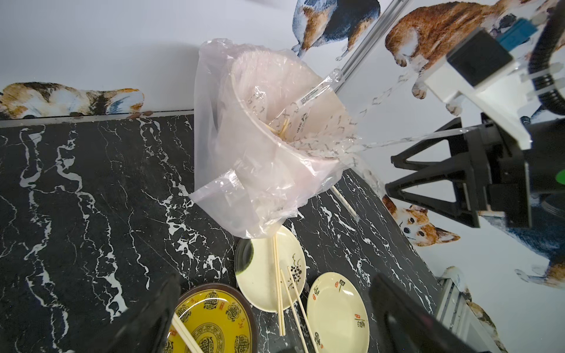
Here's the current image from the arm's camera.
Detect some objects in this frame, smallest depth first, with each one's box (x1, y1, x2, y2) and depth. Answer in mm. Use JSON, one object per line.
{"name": "clear plastic wrapper", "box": [290, 126, 477, 161], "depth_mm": 241}
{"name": "yellow plate", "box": [163, 283, 257, 353], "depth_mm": 306}
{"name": "clear plastic bag", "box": [190, 39, 354, 238], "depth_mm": 306}
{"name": "white plate", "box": [235, 226, 306, 312], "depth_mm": 372}
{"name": "white plate", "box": [307, 272, 370, 353], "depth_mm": 397}

